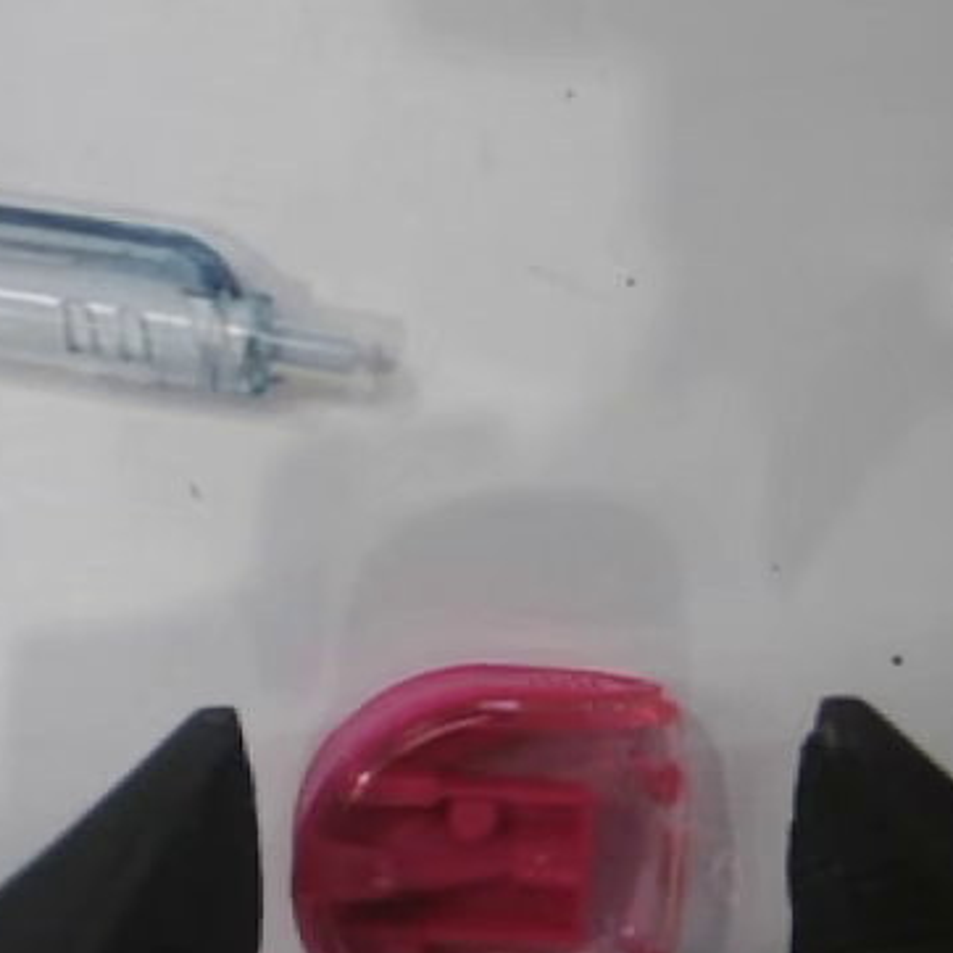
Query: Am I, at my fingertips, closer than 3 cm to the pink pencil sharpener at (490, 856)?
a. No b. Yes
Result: b.
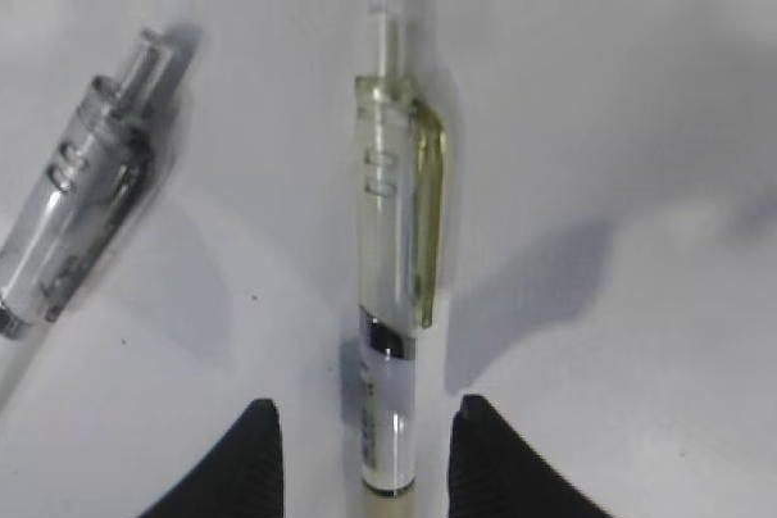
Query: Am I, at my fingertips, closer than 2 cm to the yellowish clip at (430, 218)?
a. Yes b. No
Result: b.
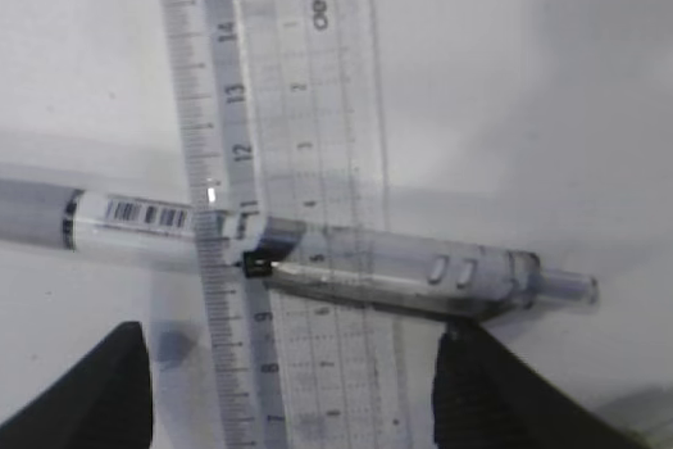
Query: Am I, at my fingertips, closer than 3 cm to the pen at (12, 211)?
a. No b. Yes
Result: a.
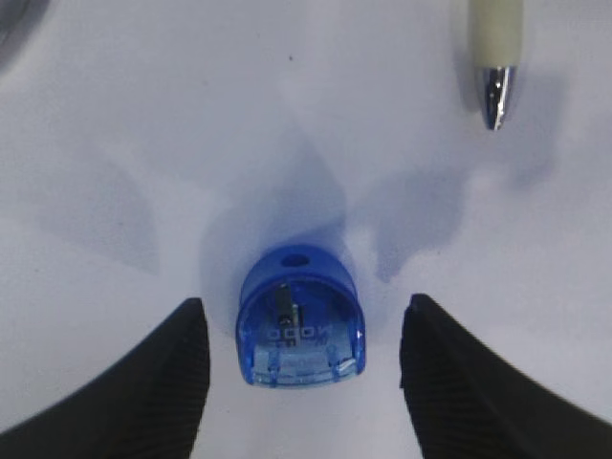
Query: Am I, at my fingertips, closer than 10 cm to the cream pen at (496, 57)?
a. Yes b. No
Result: a.
